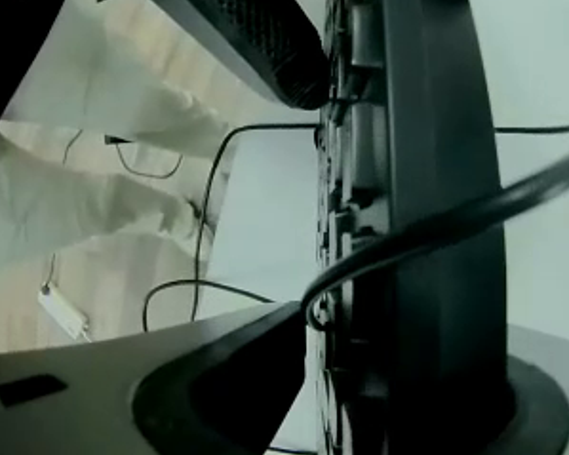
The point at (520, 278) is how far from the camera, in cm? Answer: approx. 14.8 centimetres
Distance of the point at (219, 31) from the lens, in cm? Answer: approx. 7.4 centimetres
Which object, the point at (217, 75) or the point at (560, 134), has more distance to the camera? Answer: the point at (217, 75)
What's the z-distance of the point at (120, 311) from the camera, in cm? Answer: approx. 109.0 centimetres
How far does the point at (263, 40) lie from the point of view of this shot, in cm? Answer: approx. 7.3 centimetres
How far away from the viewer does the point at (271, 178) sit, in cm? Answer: approx. 16.7 centimetres
